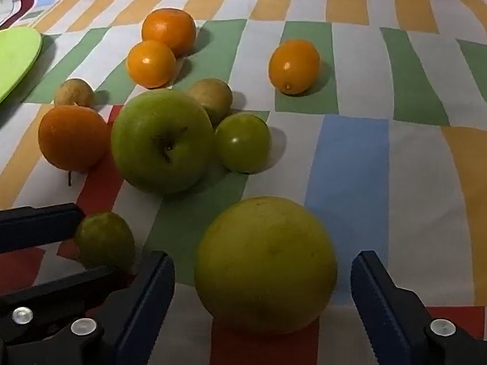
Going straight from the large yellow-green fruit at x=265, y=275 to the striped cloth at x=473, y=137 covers 16 centimetres.
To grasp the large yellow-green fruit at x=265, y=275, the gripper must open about 4 centimetres.
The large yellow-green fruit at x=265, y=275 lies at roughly 10 centimetres from the camera.
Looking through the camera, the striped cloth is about 18 centimetres away.
